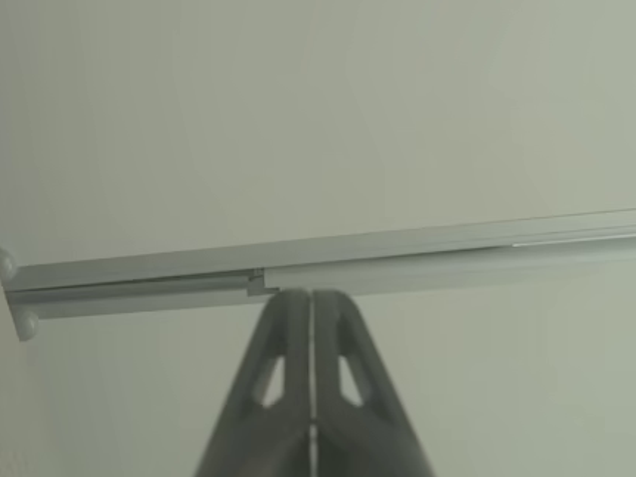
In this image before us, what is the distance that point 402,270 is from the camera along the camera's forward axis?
762 mm

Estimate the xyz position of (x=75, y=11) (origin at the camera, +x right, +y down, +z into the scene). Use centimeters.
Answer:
(-20.1, -18.9, 60.4)

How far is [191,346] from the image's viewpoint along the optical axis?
78.0 centimetres

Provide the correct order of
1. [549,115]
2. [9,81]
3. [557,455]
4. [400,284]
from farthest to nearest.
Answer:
1. [557,455]
2. [400,284]
3. [549,115]
4. [9,81]

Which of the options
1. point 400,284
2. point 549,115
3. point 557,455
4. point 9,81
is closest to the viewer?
point 9,81

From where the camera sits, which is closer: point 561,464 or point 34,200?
point 34,200

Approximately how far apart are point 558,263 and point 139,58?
47.4cm

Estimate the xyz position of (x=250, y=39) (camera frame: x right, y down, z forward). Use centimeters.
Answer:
(-5.8, -17.3, 63.2)

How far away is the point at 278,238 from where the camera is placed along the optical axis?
0.729 metres

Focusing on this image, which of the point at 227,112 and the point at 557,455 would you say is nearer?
the point at 227,112

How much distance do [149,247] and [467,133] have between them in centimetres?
32.9

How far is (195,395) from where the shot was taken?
2.658 ft

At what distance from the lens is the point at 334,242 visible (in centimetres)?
73.9

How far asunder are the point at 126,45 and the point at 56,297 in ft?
0.910

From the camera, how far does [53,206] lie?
0.683m

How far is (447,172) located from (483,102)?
0.075 metres

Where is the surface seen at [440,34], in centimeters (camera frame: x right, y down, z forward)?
(11.0, -18.1, 64.7)

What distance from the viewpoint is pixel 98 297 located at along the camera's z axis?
0.746 m

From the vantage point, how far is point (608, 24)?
0.653 m

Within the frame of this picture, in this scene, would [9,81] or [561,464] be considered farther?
[561,464]

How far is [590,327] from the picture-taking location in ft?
2.634

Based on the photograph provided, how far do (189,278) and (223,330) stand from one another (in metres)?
0.071

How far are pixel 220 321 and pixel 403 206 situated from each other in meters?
0.229
